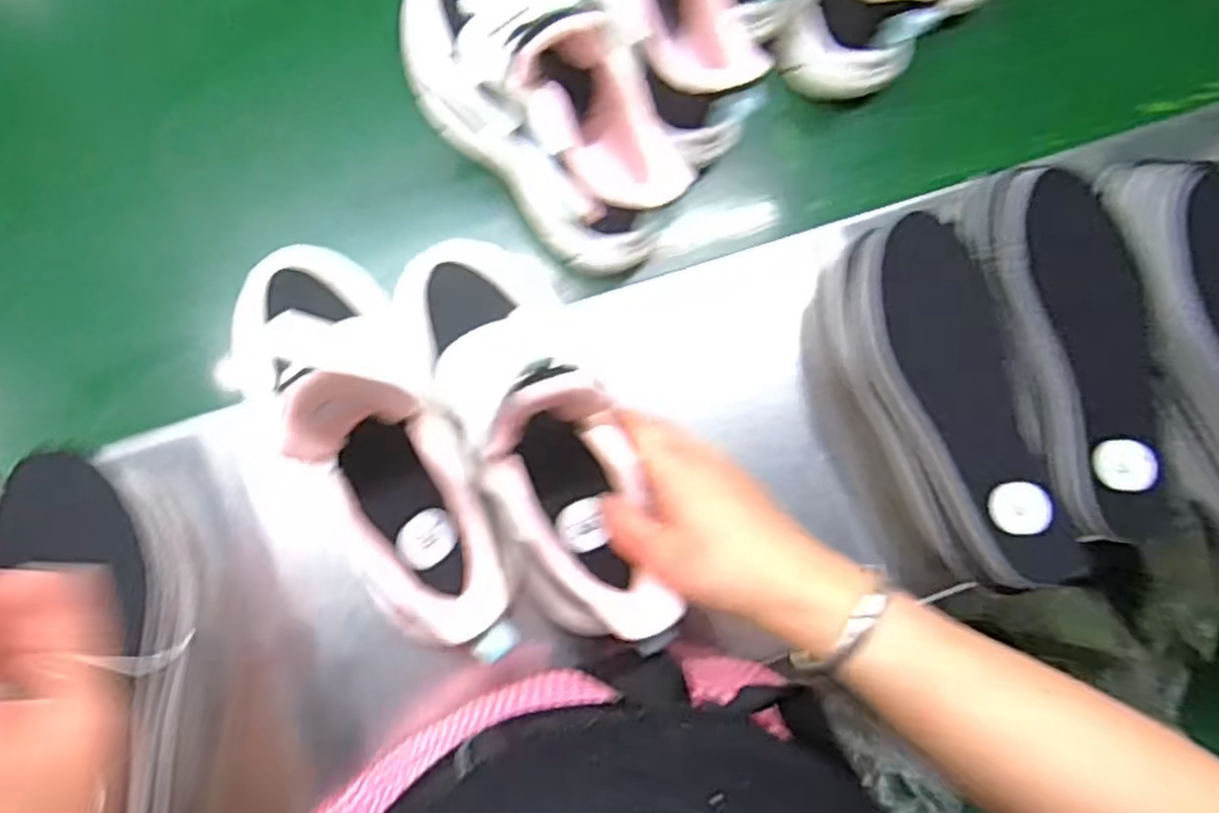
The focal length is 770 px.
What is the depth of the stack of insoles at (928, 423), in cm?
45.0
